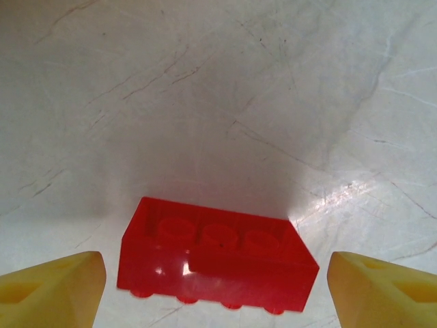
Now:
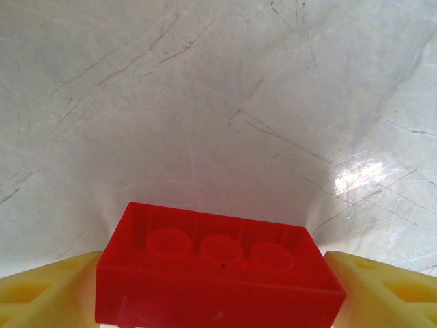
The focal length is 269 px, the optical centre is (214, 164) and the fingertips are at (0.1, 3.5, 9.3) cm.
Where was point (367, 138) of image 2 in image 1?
[338, 145]
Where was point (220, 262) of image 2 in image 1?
[219, 243]
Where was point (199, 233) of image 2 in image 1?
[201, 222]
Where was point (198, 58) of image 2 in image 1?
[203, 80]
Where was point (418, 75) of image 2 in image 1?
[376, 96]
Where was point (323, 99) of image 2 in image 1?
[302, 113]
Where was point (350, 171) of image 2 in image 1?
[326, 173]
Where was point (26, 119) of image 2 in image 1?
[62, 126]
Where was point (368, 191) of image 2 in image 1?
[341, 190]
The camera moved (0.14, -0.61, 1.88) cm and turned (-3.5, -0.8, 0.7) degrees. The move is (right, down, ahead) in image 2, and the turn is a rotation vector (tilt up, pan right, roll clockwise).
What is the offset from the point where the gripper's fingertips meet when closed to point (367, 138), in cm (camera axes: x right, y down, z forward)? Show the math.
Match in image 1: (338, 145)
Lens distortion: small
Without the rotation = (338, 145) rotated by (3.5, 0.8, -0.7) degrees = (343, 127)
Parallax in x = 343 - 367 = -24 px
Pixels from centre = 343 - 214 = 129 px
Depth = (focal length * move right - pixels from centre * move ahead) / parallax = (269 * 0.14 - 129 * 1.88) / (-24) = (37.66 - 242.52) / (-24) = -204.86 / (-24) = 8.5 cm
Right of the camera = (x - centre x) * depth / focal length = (367 - 214) * 8.5 / 269 = 4.8 cm
Down from the camera = (y - centre y) * depth / focal length = (138 - 164) * 8.5 / 269 = -0.8 cm
From the fingertips = (right, down, depth) - fingertips = (4.8, -0.8, 8.5) - (0.1, 3.5, 9.3) = (4.7, -4.3, -0.8) cm
Between the fingers? no
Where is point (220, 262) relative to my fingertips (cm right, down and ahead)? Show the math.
Match in image 1: (219, 243)
Lens distortion: small
Without the rotation = (219, 243) rotated by (3.5, 0.8, -0.7) degrees = (224, 225)
Parallax in y = 225 - 262 = -37 px
Pixels from centre = 225 - 164 = 61 px
Depth = (focal length * move down - pixels from centre * move ahead) / parallax = (269 * (-0.61) - 61 * 1.88) / (-37) = (-164.09 - 114.68) / (-37) = -278.77 / (-37) = 7.5 cm
Right of the camera = (x - centre x) * depth / focal length = (220 - 214) * 7.5 / 269 = 0.2 cm
Down from the camera = (y - centre y) * depth / focal length = (262 - 164) * 7.5 / 269 = 2.7 cm
From the fingertips = (right, down, depth) - fingertips = (0.2, 2.7, 7.5) - (0.1, 3.5, 9.3) = (0.1, -0.8, -1.8) cm
Between the fingers? maybe
